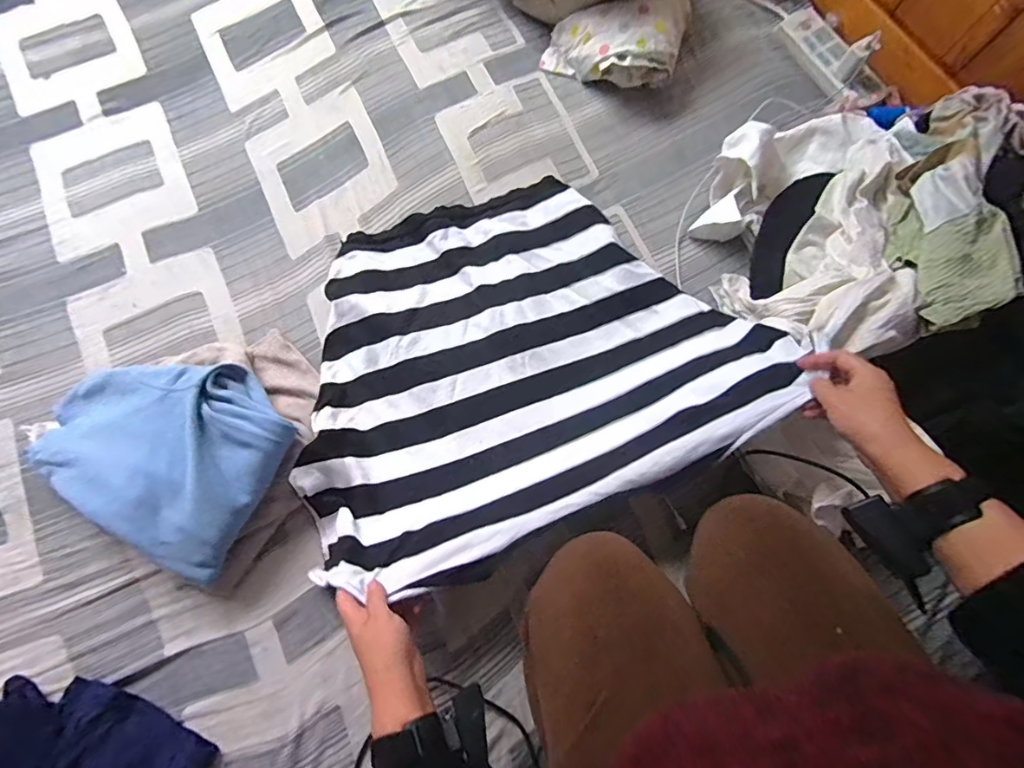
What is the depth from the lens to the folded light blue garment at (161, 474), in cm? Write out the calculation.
Edge pixels: (74, 387), (261, 504)
Physical span parallel to the image plane ≈ 27.3 cm
Span in the image = √((261 - 74)² + (504 - 387)²) = 221 px
Focal length ≈ 490 px
Distance from the camera = focal length · physical span / span in the image = 490 · 27.3 / 221 = 60.5 cm
